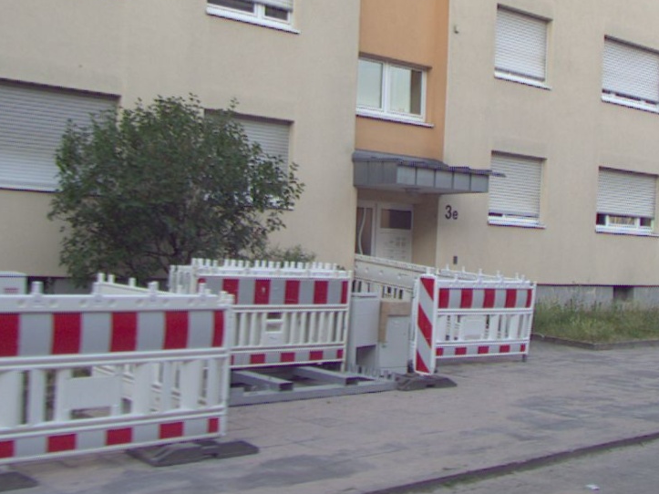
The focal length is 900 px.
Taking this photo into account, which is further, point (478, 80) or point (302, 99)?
point (478, 80)

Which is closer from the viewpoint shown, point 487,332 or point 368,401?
point 368,401

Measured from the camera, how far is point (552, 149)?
18.8 m

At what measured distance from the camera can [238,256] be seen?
14064mm

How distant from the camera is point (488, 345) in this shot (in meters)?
11.9

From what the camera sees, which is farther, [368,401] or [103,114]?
[103,114]

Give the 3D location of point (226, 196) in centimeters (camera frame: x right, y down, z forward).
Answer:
(-130, -61, 1138)

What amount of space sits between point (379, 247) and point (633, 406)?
27.2 ft

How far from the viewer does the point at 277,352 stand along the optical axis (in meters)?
9.38

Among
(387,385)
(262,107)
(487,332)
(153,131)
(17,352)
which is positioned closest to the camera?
(17,352)

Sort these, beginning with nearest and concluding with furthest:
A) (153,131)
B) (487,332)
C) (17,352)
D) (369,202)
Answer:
(17,352) < (153,131) < (487,332) < (369,202)

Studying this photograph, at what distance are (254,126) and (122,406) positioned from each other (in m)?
7.40

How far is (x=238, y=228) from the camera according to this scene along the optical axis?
39.0ft

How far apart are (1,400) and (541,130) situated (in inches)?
536

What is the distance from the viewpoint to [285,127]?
1477 cm

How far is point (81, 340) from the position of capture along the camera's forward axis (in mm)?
5508

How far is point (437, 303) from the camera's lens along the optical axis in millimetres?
9789

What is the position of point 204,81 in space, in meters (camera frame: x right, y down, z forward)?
(-1.88, -2.39, 13.65)

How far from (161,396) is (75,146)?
5.30 metres

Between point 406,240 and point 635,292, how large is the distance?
6839mm

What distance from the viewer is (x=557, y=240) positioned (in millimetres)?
18968

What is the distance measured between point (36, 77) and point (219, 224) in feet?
10.4

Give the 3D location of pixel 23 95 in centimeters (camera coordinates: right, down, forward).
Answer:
(-412, -197, 1207)
